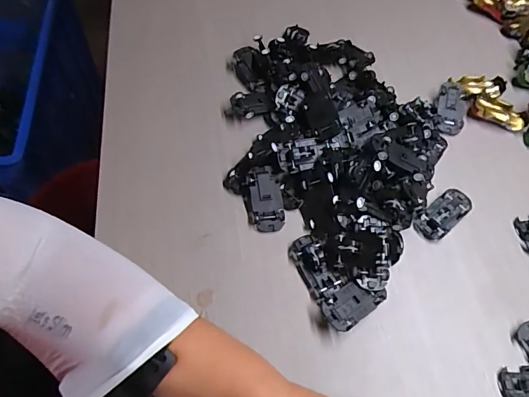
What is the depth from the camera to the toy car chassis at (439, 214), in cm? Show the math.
Edge pixels: (463, 192), (421, 235)
True span across the view ≈ 5.9 cm
Span in the image = √((463 − 421)² + (235 − 192)²) = 60 px
Focal length ≈ 420 px
Distance = focal length × true span / span in the image = 420 × 5.9 / 60 = 41.3 cm
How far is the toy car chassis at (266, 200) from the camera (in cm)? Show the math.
Edge pixels: (256, 167), (270, 233)
True span across the view ≈ 6.4 cm
Span in the image = √((270 − 256)² + (233 − 167)²) = 67 px
Distance = focal length × true span / span in the image = 420 × 6.4 / 67 = 40.1 cm
